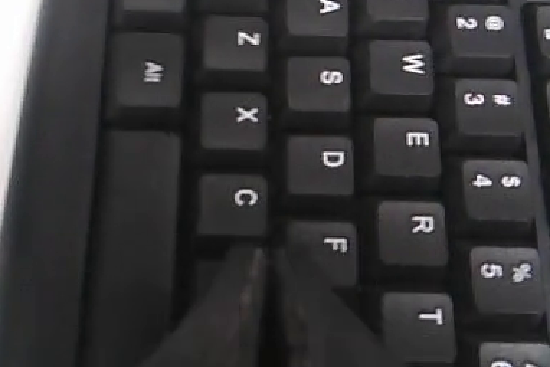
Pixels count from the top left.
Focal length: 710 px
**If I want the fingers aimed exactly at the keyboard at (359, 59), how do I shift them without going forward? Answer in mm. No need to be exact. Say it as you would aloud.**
right: twenty-two millimetres, up: thirty-three millimetres

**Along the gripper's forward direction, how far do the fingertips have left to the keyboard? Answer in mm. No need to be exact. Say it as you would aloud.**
sixty millimetres

